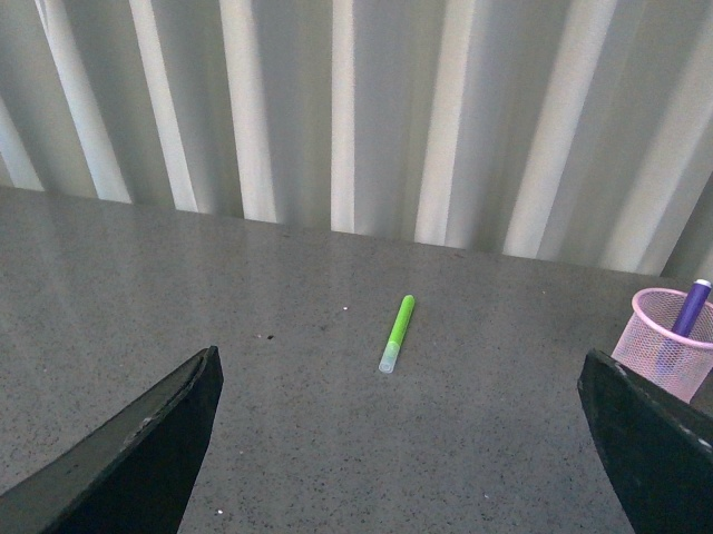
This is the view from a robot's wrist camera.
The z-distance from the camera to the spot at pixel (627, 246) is 0.674 metres.
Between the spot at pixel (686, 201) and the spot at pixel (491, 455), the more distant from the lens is the spot at pixel (686, 201).
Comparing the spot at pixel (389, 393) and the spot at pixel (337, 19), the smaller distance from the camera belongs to the spot at pixel (389, 393).
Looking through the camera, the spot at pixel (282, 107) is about 0.679 metres away.
